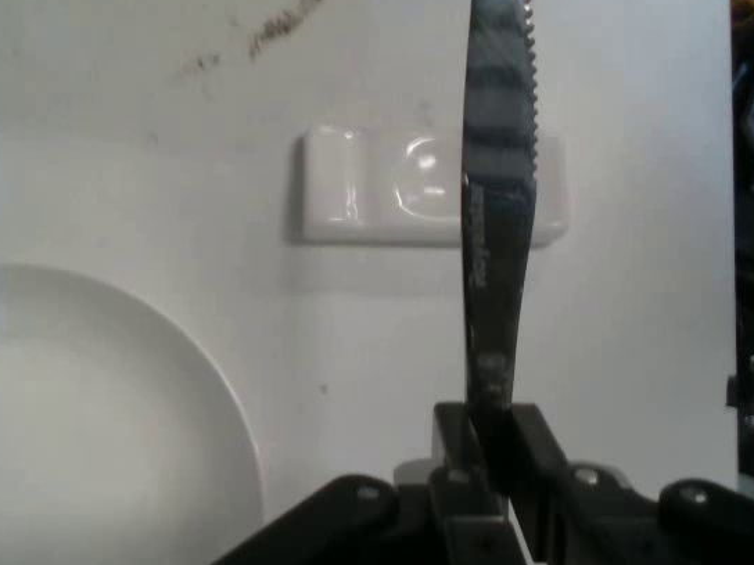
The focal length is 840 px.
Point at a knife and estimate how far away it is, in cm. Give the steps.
Location: (499, 190)
Edges: (462, 208), (534, 210)
Apparent size = √((534 - 462)² + (210 - 208)²) = 72 px
True size ≈ 1.4 cm
Distance = focal length · true size / apparent size = 840 · 1.4 / 72 = 16.3 cm
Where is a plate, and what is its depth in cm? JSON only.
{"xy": [45, 454], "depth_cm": 31.3}
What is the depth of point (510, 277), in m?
0.168
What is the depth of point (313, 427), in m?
0.328
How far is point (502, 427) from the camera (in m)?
0.176
